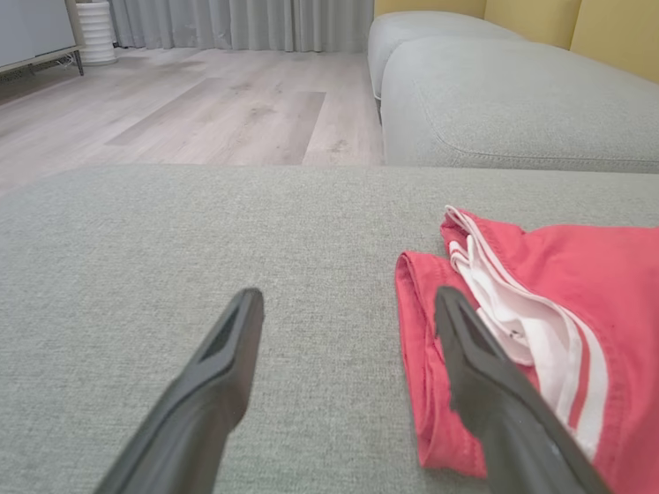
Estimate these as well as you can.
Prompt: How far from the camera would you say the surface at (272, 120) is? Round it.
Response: 72 inches

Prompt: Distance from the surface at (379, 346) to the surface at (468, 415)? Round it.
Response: 4 inches

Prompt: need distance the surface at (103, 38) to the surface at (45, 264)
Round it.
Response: 125 inches

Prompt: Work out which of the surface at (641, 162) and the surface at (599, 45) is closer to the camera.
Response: the surface at (641, 162)

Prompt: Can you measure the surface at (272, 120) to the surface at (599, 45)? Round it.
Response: 47 inches

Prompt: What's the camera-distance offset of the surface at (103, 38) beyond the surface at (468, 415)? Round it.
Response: 109 inches

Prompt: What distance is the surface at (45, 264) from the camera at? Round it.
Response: 10 inches

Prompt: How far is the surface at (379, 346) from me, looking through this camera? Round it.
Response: 8 inches

